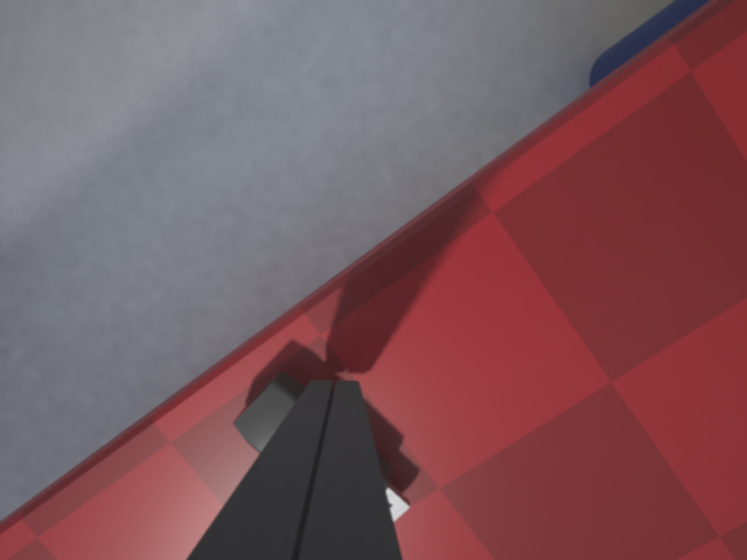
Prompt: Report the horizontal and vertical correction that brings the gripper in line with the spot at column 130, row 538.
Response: 0.062 metres left and 0.051 metres down in the gripper's own frame.

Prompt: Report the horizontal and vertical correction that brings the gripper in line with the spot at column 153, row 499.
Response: 0.054 metres left and 0.038 metres down in the gripper's own frame.

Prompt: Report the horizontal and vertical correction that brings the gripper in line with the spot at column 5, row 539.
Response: 0.101 metres left and 0.053 metres down in the gripper's own frame.

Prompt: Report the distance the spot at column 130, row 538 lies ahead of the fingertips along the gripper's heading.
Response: About 0.008 metres, forward only.

